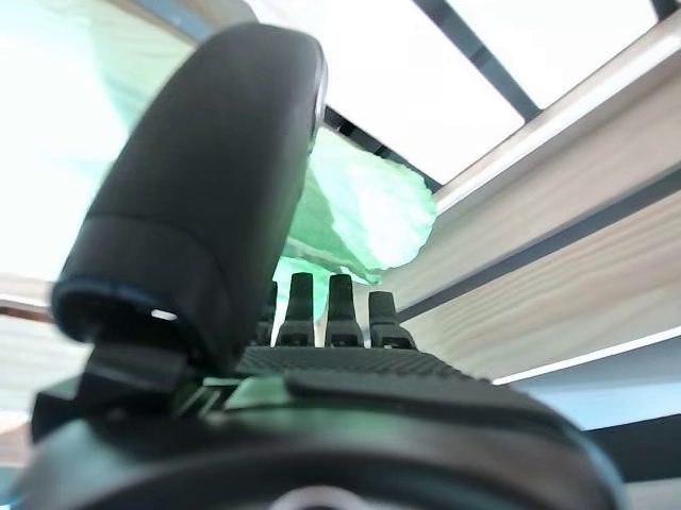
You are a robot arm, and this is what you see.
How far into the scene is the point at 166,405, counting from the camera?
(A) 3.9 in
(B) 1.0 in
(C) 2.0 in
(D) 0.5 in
C

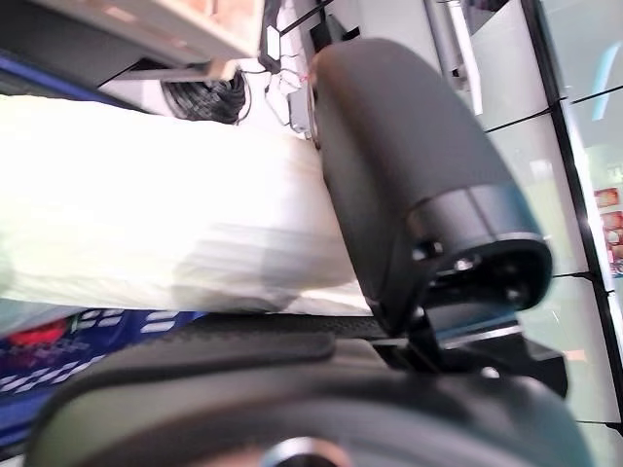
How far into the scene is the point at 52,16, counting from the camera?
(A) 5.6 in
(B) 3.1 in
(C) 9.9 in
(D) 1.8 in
C

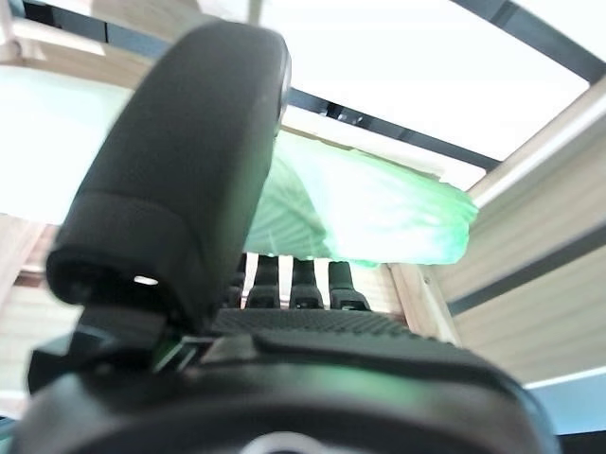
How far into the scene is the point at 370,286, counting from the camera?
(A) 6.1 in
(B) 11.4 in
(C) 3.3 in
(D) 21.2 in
B

